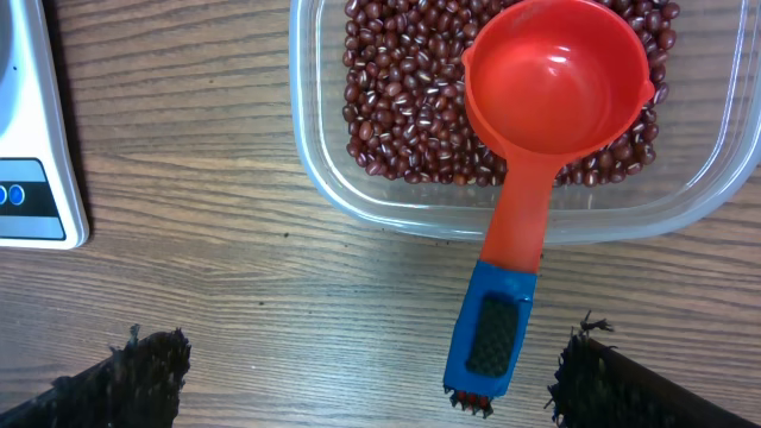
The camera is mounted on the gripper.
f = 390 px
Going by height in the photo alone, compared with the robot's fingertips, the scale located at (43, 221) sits higher.
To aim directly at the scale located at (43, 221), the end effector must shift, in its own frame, down.
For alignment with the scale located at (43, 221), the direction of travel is left.
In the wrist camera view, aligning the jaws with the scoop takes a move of 7.4 cm right and 5.2 cm up.
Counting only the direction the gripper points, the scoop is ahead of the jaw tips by 9.3 cm.
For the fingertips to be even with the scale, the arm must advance 15.1 cm.
